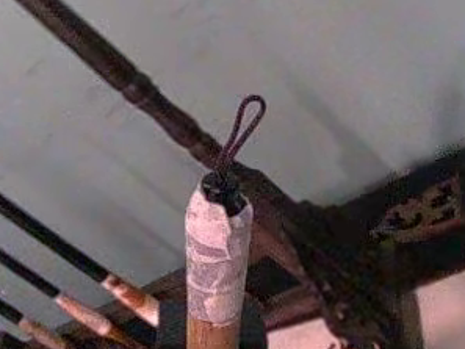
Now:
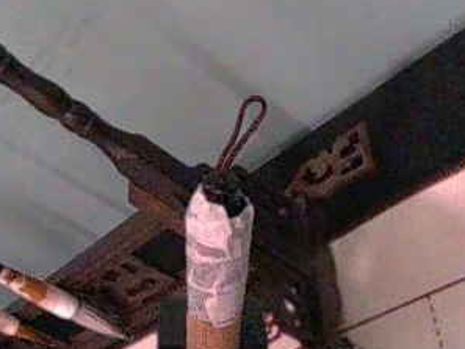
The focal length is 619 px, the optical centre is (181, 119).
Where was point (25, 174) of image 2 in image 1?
[118, 183]
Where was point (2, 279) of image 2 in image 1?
[107, 284]
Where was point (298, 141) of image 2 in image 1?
[386, 185]
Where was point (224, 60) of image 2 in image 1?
[326, 101]
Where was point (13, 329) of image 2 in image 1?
[105, 330]
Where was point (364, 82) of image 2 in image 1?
[460, 136]
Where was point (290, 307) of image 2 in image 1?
[376, 348]
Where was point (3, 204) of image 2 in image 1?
[93, 208]
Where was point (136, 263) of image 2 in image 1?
hidden
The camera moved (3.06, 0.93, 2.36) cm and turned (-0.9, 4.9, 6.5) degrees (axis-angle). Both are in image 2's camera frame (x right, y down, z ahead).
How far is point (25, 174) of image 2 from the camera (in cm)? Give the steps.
Match in image 1: (118, 183)
Lens distortion: small
Corrected for the turn = (118, 183) rotated by (0.9, -4.9, -6.5) degrees = (71, 184)
Shift in x = 71 - 25 = 46 px
Pixels from centre = 71 - 181 = -110 px
Depth = (focal length · move right - pixels from centre · move ahead) / shift = (619 · 3.06 - (-110) · 2.36) / 46 = (1894.14 - (-259.6)) / 46 = 2153.74 / 46 = 46.8 cm
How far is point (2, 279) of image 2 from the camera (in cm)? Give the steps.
Match in image 1: (107, 284)
Lens distortion: small
Corrected for the turn = (107, 284) rotated by (0.9, -4.9, -6.5) degrees = (72, 286)
Shift in x = 72 - 2 = 70 px
Pixels from centre = 72 - 181 = -109 px
Depth = (focal length · move right - pixels from centre · move ahead) / shift = (619 · 3.06 - (-109) · 2.36) / 70 = (1894.14 - (-257.24)) / 70 = 2151.38 / 70 = 30.7 cm
